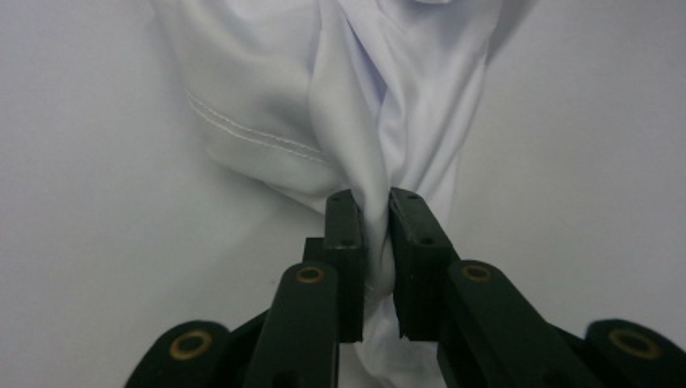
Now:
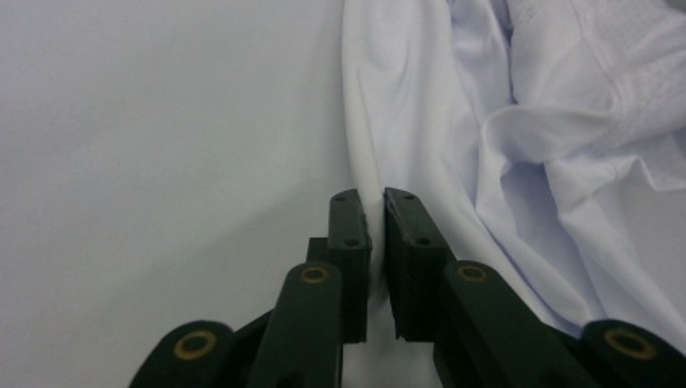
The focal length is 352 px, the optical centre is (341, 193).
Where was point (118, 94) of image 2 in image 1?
[107, 39]
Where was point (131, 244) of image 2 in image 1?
[134, 153]
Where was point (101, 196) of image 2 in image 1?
[105, 120]
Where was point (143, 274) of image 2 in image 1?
[146, 174]
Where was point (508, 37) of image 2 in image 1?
out of view
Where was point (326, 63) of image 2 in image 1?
out of view
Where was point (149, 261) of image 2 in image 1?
[150, 164]
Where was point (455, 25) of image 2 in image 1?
out of view
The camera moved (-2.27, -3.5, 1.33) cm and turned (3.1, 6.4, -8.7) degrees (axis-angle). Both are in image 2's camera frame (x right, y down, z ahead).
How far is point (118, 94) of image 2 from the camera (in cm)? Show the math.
Match in image 1: (107, 39)
Lens distortion: small
Corrected for the turn = (107, 39) rotated by (-3.1, -6.4, 8.7) degrees = (80, 12)
Parallax in y = 12 - 94 = -82 px
Pixels from centre = 12 - 193 = -181 px
Depth = (focal length * move down - pixels from centre * move ahead) / parallax = (352 * (-3.5) - (-181) * 1.33) / (-82) = (-1232 - (-240.73)) / (-82) = -991.27 / (-82) = 12.1 cm
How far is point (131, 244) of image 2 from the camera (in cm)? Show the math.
Match in image 1: (134, 153)
Lens distortion: small
Corrected for the turn = (134, 153) rotated by (-3.1, -6.4, 8.7) degrees = (87, 134)
Parallax in y = 134 - 244 = -110 px
Pixels from centre = 134 - 193 = -59 px
Depth = (focal length * move down - pixels from centre * move ahead) / parallax = (352 * (-3.5) - (-59) * 1.33) / (-110) = (-1232 - (-78.47)) / (-110) = -1153.53 / (-110) = 10.5 cm
